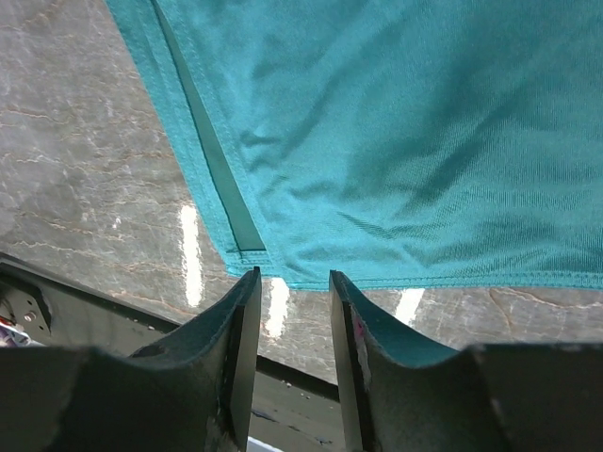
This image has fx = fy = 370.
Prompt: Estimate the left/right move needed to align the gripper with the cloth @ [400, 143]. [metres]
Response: 0.048 m to the right

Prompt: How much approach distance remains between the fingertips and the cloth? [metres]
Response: 0.056 m

